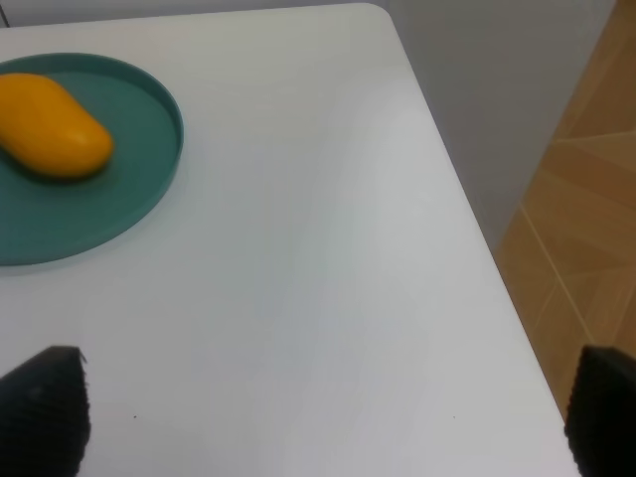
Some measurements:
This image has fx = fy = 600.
For alignment with the mango, would you move the gripper left or right?
Left
What's the camera's distance to the mango? Say it as you would aloud.
Forty-five centimetres
